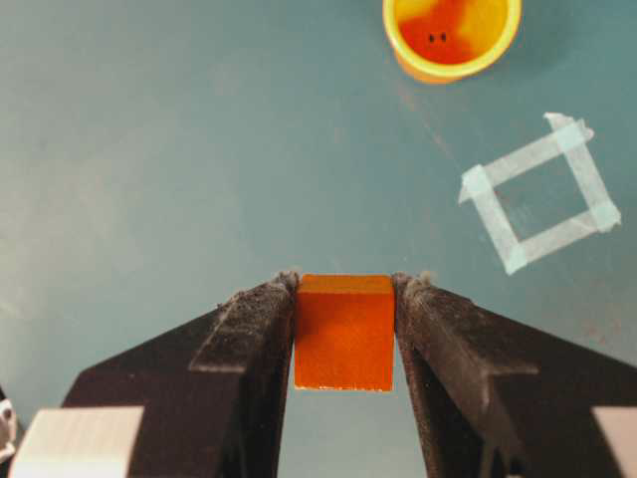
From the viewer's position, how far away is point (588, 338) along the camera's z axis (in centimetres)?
34.9

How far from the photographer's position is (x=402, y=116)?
33.9cm

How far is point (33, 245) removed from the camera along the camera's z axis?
0.368 metres

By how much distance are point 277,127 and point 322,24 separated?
0.058 meters

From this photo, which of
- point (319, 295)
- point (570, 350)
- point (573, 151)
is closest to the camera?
point (570, 350)

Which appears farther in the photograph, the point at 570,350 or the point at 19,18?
the point at 19,18

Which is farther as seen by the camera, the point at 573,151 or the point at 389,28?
the point at 573,151

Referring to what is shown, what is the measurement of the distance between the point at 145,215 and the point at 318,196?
9.7cm

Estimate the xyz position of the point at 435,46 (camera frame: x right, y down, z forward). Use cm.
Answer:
(6.2, -10.3, 33.0)

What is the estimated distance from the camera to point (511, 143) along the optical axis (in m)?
0.336

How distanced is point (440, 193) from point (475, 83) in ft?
0.194

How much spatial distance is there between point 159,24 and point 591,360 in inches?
12.32

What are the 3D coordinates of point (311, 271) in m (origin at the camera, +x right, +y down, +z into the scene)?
(-0.002, 0.012, 0.356)

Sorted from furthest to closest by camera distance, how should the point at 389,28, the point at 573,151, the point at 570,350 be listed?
the point at 573,151 → the point at 389,28 → the point at 570,350

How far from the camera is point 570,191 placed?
337mm

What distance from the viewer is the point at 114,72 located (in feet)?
1.144

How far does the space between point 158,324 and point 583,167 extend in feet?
0.807

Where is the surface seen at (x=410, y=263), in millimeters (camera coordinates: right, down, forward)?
(52, 8, 350)

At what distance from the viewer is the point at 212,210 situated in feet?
1.168

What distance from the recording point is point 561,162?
33.6cm

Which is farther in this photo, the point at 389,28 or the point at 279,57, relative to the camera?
the point at 279,57

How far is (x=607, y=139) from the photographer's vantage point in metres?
0.332

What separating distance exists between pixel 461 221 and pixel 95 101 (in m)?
0.209
